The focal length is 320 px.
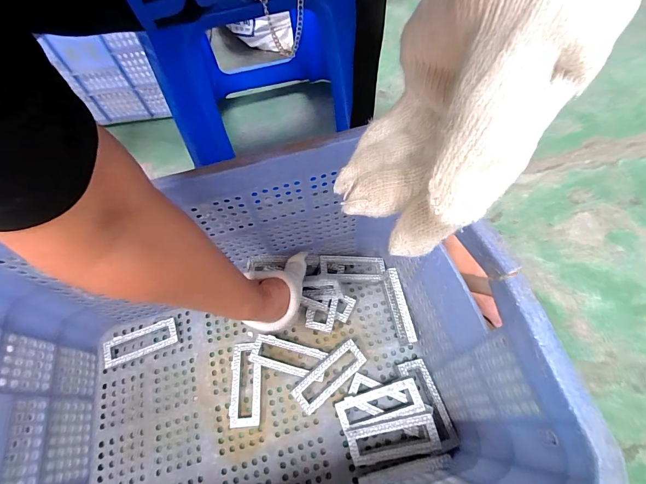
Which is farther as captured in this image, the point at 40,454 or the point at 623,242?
the point at 623,242

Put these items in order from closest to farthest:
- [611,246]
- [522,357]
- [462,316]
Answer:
[522,357]
[462,316]
[611,246]

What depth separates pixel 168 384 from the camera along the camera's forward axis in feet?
1.623

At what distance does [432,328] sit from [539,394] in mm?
182

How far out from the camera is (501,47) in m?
0.104

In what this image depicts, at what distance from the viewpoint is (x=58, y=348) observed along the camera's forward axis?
17.41 inches

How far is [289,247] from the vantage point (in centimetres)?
48.7

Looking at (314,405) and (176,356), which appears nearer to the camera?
(314,405)

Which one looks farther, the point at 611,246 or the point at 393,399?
the point at 611,246

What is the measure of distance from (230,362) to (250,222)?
0.239 meters

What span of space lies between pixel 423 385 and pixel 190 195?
396 millimetres

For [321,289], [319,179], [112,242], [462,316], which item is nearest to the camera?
[112,242]

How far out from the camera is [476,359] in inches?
12.71

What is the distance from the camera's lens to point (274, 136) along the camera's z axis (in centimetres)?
76.2

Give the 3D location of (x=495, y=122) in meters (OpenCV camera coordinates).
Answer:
(0.058, -0.040, 0.108)

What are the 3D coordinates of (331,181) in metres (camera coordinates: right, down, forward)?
(0.010, -0.071, 0.381)

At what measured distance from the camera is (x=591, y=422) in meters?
0.201

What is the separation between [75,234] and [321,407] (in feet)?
1.289

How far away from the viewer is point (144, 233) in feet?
0.741

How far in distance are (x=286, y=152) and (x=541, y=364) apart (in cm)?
28.0

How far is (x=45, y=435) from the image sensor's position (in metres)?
0.389

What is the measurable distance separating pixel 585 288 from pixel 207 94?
0.657 metres

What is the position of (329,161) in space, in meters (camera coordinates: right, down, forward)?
(0.007, -0.088, 0.354)
